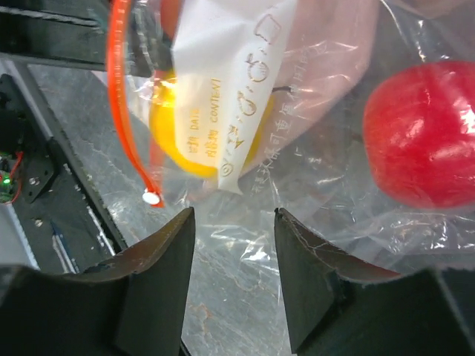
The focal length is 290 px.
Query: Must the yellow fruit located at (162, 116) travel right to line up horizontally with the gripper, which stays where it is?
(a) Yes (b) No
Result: a
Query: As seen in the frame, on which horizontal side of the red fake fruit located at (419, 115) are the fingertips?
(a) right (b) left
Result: b
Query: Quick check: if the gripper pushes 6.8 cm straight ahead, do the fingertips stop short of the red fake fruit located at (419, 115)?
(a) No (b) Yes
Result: a
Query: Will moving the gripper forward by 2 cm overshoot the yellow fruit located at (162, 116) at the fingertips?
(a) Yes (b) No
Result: b
